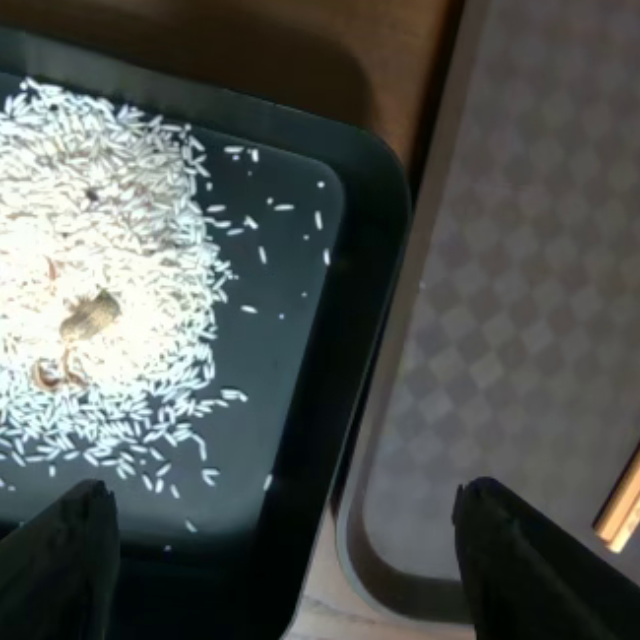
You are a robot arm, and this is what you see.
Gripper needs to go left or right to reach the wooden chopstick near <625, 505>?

right

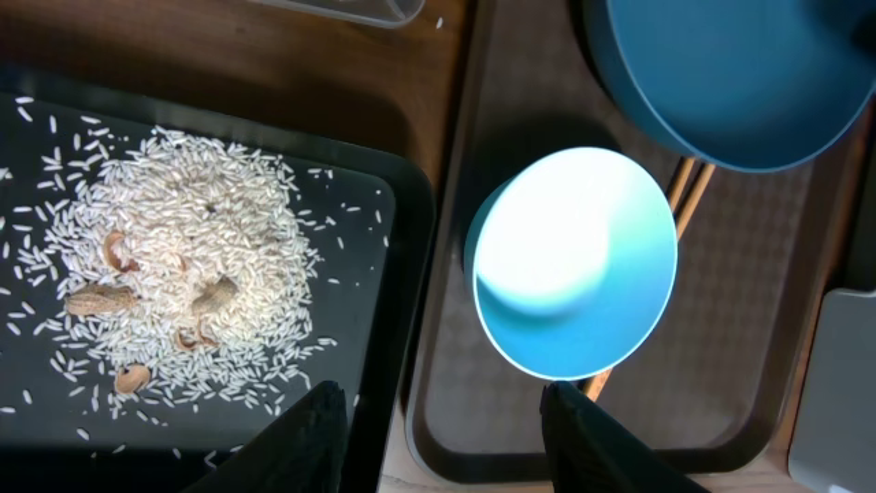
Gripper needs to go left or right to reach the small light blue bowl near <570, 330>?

right

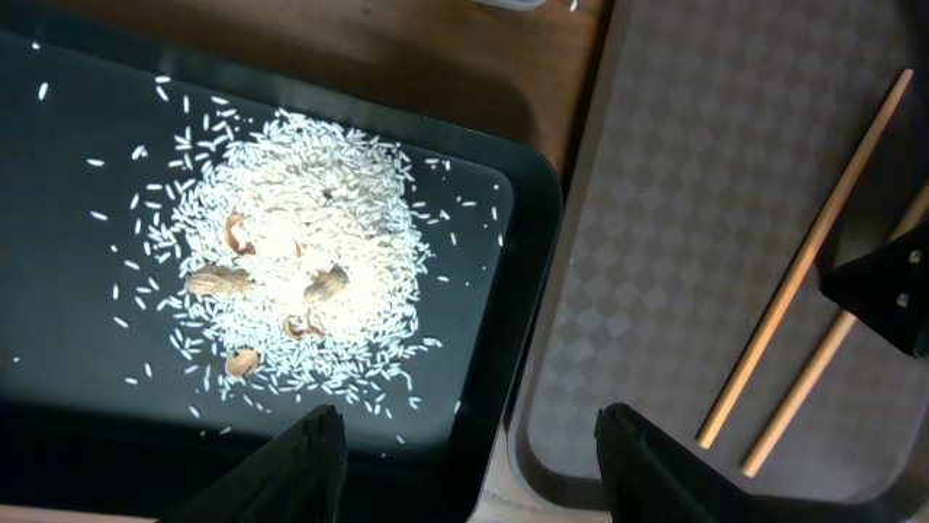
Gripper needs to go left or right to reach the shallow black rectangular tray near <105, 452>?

left

